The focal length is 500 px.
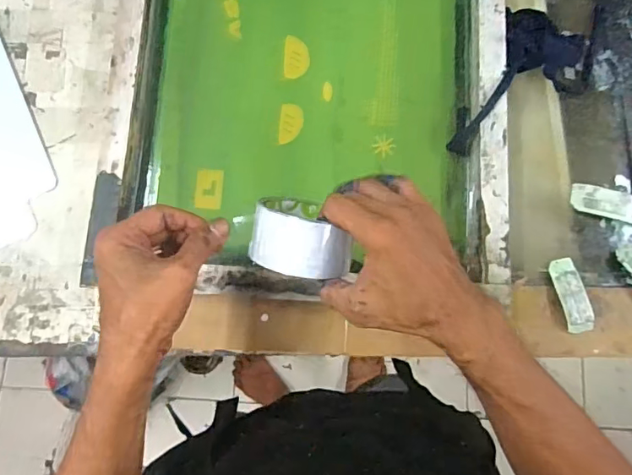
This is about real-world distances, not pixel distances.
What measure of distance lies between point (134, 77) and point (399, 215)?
36.5 cm

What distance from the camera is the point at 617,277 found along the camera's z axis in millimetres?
581

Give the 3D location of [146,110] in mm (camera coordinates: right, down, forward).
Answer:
(-204, -153, 587)

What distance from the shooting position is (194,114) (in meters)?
0.59

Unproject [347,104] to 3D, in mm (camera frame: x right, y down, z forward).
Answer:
(37, -160, 592)

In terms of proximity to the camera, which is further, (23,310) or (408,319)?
(23,310)

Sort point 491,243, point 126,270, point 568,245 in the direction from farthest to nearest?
1. point 568,245
2. point 491,243
3. point 126,270

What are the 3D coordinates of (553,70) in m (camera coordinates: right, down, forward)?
(0.283, -0.202, 0.597)

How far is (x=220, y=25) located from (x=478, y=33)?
1.017 ft

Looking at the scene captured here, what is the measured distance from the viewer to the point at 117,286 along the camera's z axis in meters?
0.35

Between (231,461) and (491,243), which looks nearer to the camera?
(231,461)

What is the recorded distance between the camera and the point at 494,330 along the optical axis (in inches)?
14.09

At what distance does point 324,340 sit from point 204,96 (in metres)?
0.32

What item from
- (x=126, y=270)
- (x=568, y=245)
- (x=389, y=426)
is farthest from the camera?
(x=568, y=245)

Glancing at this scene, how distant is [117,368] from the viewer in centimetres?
33.9

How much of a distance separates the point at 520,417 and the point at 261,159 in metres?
0.38

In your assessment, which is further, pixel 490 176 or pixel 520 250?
pixel 520 250

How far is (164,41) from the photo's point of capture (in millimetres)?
596

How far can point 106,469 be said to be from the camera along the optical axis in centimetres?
33.2

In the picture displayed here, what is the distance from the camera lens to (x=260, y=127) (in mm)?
592

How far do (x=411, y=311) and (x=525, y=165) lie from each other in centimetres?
35.7

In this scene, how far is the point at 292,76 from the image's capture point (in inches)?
23.50

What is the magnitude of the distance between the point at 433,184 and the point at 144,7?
1.294ft
